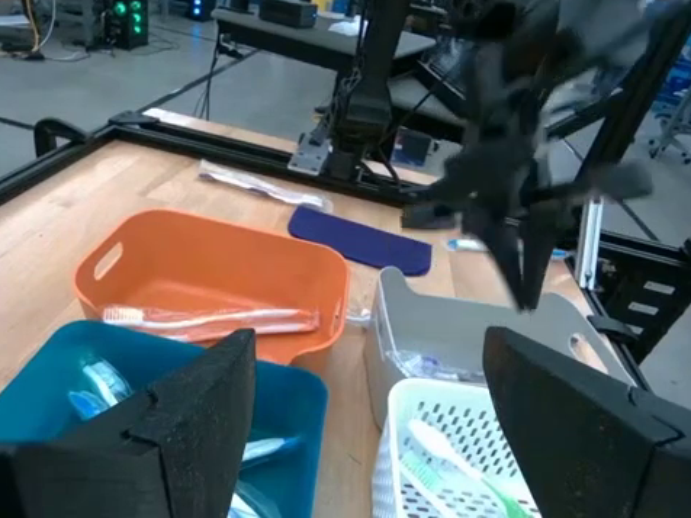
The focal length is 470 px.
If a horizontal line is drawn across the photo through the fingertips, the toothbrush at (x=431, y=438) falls below it.
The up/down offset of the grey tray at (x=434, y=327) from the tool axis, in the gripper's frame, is 0.162 m down.
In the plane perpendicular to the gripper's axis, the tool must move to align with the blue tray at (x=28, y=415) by 0.191 m left and 0.130 m down.
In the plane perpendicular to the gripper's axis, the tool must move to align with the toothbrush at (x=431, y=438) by 0.057 m right and 0.151 m down.
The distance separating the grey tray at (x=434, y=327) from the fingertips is 0.367 m.
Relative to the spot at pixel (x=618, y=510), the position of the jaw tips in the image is higher.
